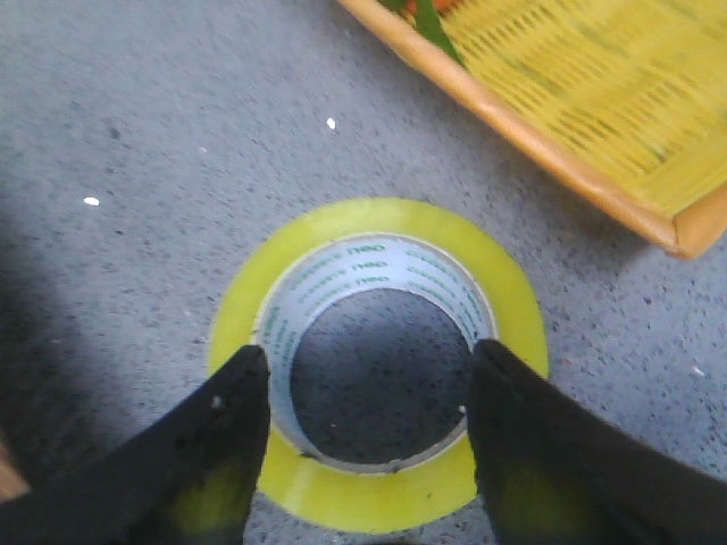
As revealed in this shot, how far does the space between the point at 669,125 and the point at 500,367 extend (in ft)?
0.659

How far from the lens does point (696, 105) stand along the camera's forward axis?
0.836ft

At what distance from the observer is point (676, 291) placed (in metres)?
0.228

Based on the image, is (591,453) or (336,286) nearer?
(591,453)

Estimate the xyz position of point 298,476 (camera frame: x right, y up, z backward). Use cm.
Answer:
(-1.9, -6.7, -16.6)

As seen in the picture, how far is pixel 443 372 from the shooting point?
22.1 cm

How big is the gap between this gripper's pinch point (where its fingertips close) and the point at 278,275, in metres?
0.087

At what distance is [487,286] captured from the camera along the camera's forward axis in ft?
0.609

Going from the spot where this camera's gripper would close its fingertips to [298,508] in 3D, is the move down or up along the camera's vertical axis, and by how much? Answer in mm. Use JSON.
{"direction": "down", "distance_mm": 42}

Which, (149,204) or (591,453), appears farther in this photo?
(149,204)

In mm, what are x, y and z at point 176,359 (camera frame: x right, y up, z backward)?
(-78, -45, -233)

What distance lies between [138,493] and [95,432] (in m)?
0.187

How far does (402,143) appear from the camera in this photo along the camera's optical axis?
0.268 meters

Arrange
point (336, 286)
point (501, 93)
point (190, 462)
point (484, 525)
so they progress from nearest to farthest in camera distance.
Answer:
1. point (190, 462)
2. point (484, 525)
3. point (336, 286)
4. point (501, 93)

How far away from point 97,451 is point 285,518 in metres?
0.079

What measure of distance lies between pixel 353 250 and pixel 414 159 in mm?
75

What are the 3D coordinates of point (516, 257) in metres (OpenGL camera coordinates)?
(0.065, -0.003, -0.239)

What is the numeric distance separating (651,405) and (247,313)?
0.152m

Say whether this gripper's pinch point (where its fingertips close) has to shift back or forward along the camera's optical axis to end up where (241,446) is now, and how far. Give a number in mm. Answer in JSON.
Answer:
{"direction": "back", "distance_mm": 21}

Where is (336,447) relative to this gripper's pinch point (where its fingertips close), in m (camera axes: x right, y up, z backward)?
(-0.010, -0.042, -0.096)

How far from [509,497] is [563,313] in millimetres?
148

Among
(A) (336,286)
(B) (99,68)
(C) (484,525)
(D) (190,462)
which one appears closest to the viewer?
(D) (190,462)

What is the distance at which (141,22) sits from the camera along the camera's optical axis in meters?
0.324

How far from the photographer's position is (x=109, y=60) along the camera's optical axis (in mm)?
312

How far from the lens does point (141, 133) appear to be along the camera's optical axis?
28.7cm

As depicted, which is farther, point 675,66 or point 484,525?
point 675,66

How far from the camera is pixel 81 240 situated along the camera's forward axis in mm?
262
